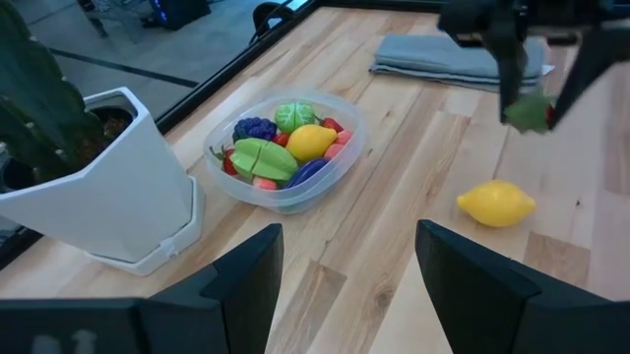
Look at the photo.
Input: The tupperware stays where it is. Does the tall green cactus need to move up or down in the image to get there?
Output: Down.
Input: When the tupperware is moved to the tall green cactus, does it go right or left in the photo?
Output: Left.
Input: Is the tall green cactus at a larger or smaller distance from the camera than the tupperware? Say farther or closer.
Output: Closer.
